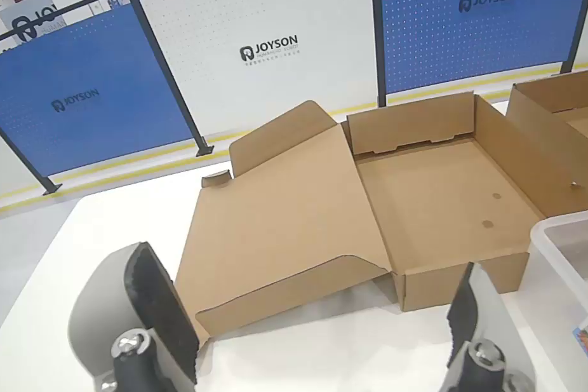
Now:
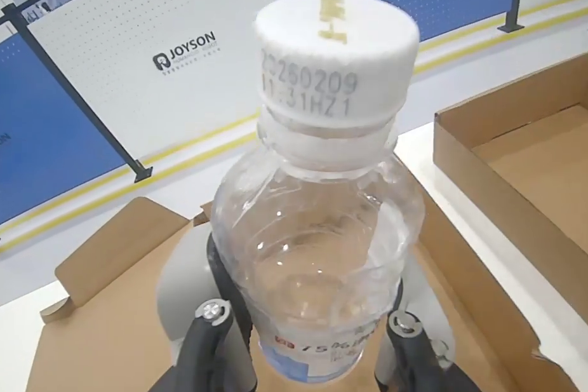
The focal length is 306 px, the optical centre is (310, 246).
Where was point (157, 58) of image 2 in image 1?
[243, 50]
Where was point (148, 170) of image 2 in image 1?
[209, 148]
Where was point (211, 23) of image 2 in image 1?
[295, 28]
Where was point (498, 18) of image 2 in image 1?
[556, 65]
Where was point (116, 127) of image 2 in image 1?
[192, 103]
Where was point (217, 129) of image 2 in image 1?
hidden
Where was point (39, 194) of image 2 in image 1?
[109, 150]
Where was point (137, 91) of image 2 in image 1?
[218, 75]
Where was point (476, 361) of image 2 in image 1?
[529, 216]
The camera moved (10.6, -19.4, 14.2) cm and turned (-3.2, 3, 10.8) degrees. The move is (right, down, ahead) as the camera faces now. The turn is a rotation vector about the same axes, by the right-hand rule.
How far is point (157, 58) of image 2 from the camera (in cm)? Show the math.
Same point in image 1: (243, 50)
Lens distortion: too large to triangulate
Depth ≈ 178.6 cm
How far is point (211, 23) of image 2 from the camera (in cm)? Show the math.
Same point in image 1: (295, 28)
Lens distortion: too large to triangulate
Depth ≈ 172.9 cm
